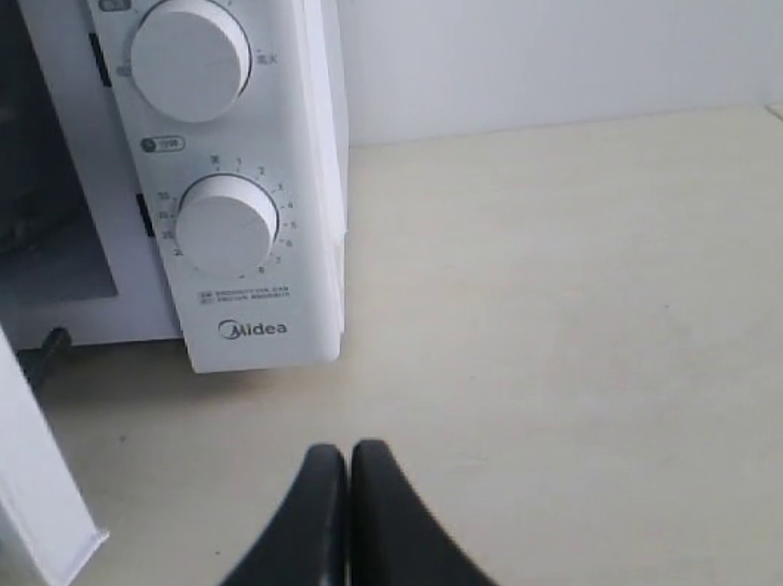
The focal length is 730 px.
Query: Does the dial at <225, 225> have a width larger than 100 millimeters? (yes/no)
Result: no
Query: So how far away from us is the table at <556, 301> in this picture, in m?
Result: 0.440 meters
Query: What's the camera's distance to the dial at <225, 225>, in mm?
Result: 319 millimeters
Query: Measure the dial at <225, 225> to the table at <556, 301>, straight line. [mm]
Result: 219 millimeters
